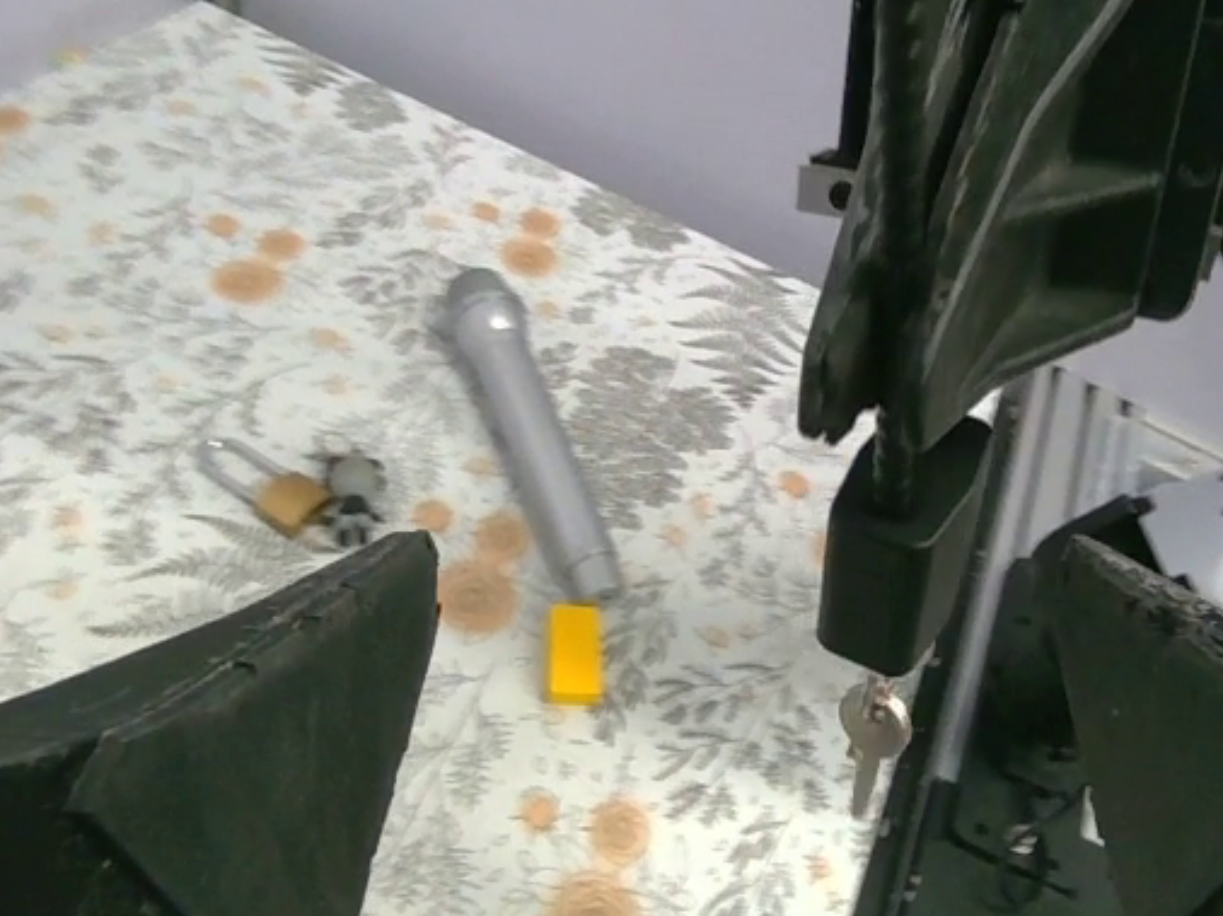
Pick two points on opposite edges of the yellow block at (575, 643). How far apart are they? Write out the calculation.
Physical size ~ 5.1 cm
Opposite edges: (575, 605), (575, 704)
Apparent size = 704 - 605 = 99 px
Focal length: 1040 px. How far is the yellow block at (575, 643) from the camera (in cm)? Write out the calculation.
Depth = focal length * physical size / apparent size = 1040 * 5.1 / 99 = 53.6 cm
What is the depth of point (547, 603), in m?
0.550
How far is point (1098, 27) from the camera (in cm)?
13.7
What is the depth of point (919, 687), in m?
0.581
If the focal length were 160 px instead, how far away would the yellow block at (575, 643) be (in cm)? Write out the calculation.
Depth = focal length * physical size / apparent size = 160 * 5.1 / 99 = 8.2 cm
